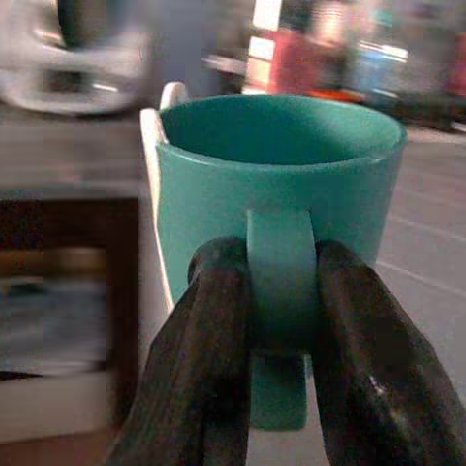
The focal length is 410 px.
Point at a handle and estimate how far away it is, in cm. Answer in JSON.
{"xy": [280, 237], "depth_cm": 8.3}
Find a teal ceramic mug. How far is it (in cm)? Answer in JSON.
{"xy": [283, 173], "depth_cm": 8.8}
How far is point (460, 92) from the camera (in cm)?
90.3
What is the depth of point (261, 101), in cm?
16.4
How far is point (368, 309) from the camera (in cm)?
6.6
